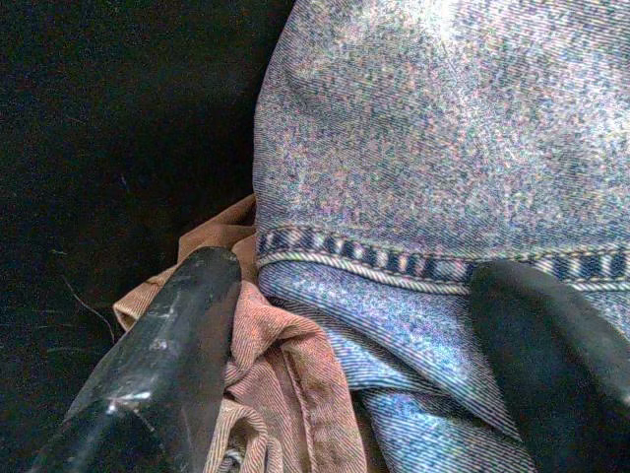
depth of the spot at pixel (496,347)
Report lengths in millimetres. 89 millimetres
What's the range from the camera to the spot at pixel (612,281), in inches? 3.8 inches
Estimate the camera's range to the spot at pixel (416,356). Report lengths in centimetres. 9.1 centimetres
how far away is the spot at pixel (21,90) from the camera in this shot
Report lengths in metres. 0.097 metres
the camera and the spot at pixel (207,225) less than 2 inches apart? Nope
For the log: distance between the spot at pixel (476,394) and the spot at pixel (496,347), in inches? 0.4 inches
